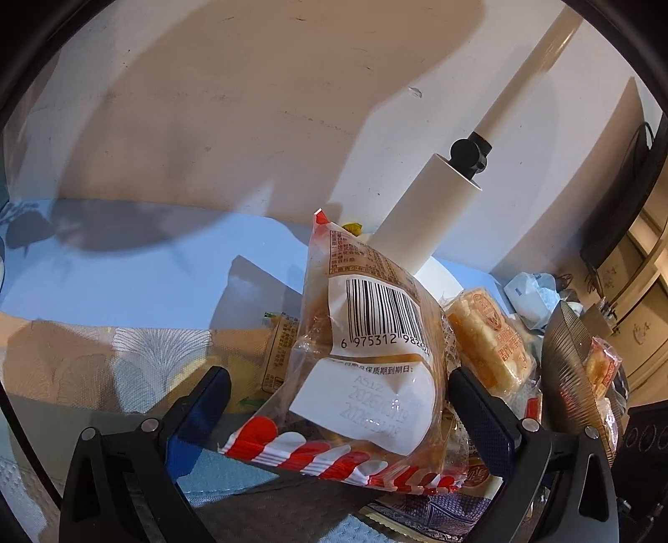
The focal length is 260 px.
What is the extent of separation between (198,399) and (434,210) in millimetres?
177

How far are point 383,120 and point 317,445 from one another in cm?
21.7

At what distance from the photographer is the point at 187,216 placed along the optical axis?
18.1 cm

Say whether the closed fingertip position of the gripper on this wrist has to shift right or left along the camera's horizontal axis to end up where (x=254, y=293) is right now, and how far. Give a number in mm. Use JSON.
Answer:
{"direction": "left", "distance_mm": 53}

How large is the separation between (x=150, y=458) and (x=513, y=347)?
19.8cm

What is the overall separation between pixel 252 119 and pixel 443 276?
23.4cm

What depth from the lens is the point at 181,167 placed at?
0.527 ft

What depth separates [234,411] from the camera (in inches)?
4.08

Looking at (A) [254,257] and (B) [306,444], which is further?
(A) [254,257]

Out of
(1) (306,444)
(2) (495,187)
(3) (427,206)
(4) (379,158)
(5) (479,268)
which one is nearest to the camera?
(1) (306,444)

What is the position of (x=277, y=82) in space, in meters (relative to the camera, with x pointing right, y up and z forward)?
(-0.042, 0.148, 0.133)

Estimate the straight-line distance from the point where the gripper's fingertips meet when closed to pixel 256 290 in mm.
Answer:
73

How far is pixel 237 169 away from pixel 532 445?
23.9 cm

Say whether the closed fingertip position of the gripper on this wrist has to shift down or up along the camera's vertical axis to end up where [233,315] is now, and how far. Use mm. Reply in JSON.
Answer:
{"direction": "up", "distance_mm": 22}

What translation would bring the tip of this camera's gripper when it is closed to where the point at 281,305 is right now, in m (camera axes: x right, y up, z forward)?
(-0.035, 0.027, 0.034)

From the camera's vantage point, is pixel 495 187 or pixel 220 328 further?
pixel 495 187

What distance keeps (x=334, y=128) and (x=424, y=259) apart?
12.8cm

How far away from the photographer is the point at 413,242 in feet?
0.617

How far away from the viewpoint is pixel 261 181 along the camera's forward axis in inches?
7.65

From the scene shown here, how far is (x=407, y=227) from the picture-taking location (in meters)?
0.183

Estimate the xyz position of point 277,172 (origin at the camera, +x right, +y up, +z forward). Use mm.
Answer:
(-49, 100, 192)

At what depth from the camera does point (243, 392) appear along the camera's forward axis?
4.44 inches

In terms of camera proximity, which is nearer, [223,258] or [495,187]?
[223,258]

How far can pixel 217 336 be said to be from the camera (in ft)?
0.425

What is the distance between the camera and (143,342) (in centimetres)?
10.5

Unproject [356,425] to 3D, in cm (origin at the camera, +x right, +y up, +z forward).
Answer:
(0.6, -3.6, 6.4)

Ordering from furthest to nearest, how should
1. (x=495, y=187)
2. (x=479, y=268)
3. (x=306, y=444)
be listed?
(x=479, y=268) → (x=495, y=187) → (x=306, y=444)
